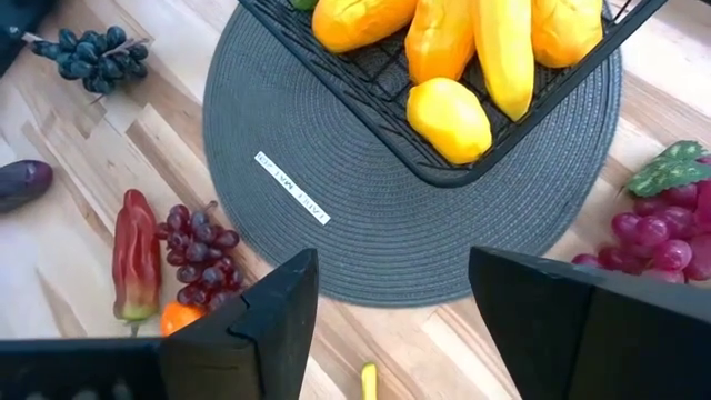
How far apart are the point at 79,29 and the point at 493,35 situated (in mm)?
492

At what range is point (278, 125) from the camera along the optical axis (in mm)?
348

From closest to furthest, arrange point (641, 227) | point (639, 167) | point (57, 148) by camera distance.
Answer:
point (641, 227)
point (639, 167)
point (57, 148)

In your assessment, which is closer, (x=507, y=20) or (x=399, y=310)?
(x=507, y=20)

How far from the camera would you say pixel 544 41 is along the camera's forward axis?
254mm

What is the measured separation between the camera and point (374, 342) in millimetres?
302

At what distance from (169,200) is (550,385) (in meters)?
0.389

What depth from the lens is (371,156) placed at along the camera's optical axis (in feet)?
1.047

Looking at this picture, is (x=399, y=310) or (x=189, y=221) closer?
(x=399, y=310)

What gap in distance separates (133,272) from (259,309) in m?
0.346

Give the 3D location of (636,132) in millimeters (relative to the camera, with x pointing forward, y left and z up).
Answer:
(265, -203, 51)

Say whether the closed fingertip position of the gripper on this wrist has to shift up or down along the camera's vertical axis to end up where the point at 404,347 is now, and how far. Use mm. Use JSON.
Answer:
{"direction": "down", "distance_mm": 102}

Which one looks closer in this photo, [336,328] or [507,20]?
[507,20]

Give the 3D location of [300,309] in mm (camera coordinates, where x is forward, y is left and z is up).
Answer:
(82, 14, -25)

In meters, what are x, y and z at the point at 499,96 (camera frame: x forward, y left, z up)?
(0.257, -0.098, 0.075)

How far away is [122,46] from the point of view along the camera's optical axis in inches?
14.51

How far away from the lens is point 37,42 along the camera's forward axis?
1.309 feet

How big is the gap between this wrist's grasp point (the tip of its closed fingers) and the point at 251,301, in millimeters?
51

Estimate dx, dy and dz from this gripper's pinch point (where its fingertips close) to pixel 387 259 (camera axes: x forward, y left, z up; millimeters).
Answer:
(197, -11, -31)

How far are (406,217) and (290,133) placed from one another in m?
0.136

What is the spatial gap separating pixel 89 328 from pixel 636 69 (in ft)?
1.861

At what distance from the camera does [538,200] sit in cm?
27.9

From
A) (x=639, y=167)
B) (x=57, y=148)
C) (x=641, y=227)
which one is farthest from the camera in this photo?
(x=57, y=148)

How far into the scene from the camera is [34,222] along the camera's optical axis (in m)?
0.425

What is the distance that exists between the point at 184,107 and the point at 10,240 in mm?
285

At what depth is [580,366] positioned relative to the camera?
6.1cm

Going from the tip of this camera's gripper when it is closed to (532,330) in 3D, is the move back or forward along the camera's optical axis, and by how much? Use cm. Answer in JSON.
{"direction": "back", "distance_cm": 3.4}
